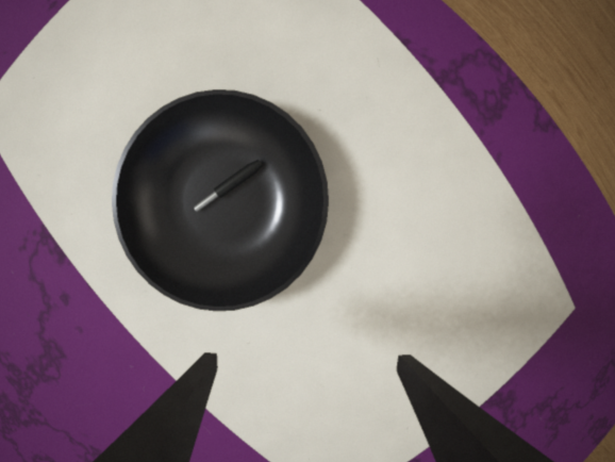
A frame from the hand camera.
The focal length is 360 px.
From the look of it, the plug seen at column 231, row 183 is 21.3 centimeters from the camera.
Measured in 3D, the distance from the spot at column 276, row 446 to the plug seen at column 231, row 183 is 20.7 centimeters.
Measured in 3D, the distance from the spot at column 439, row 80 to the bowl seen at column 233, row 227 is 17.7 centimeters.
The distance from the camera to the spot at column 519, row 418 is 26.4 centimeters.
